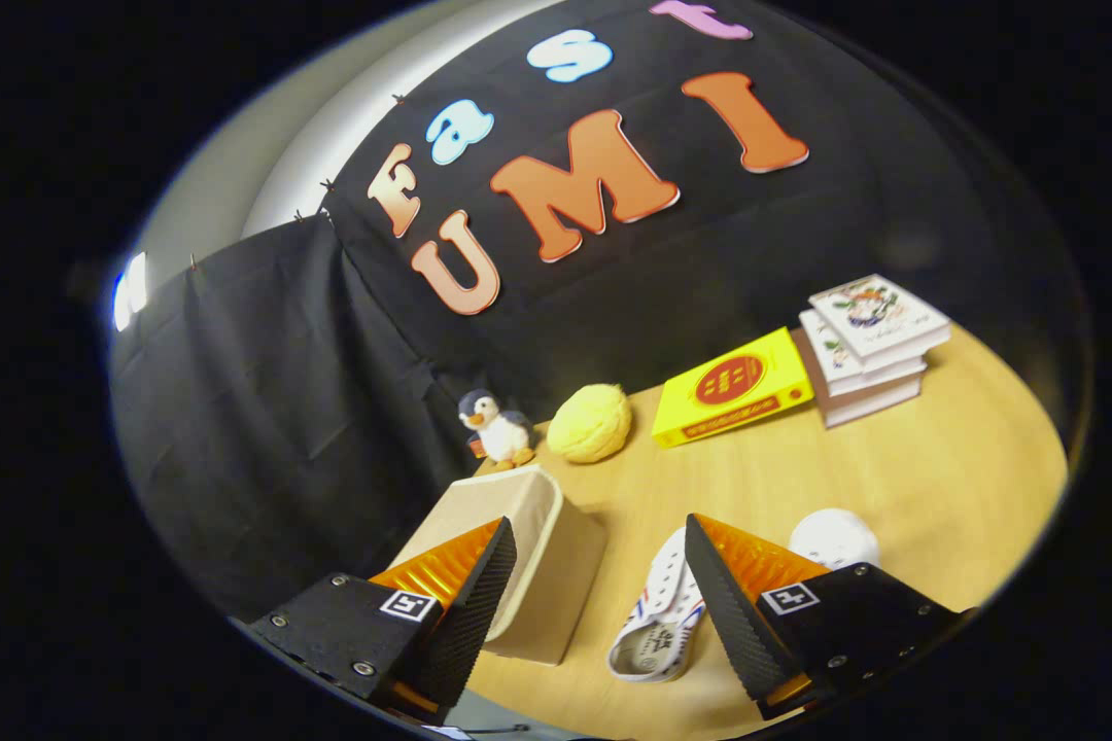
In a left-right flipped copy of this picture, which side would the small penguin plush seen at (500,428) be on relative to the yellow book seen at (753,382), left or right? right
Sweeping across the image from its left edge, which of the yellow book seen at (753,382) or the small penguin plush seen at (500,428) would the gripper draw level with first? the small penguin plush
